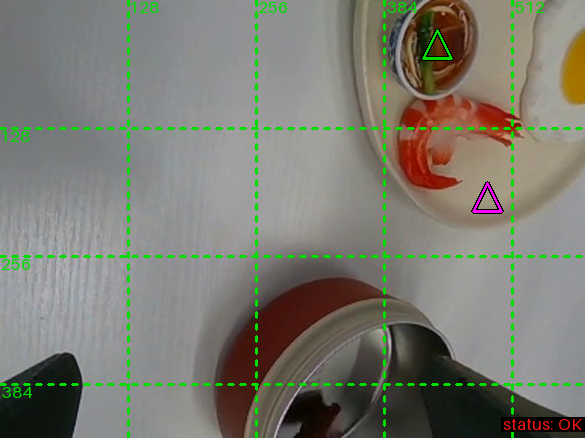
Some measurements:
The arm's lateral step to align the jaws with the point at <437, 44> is 7 cm to the right.
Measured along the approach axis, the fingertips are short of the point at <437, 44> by 16 cm.
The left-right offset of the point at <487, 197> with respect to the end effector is 13 cm to the right.
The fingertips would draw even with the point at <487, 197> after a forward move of 17 cm.
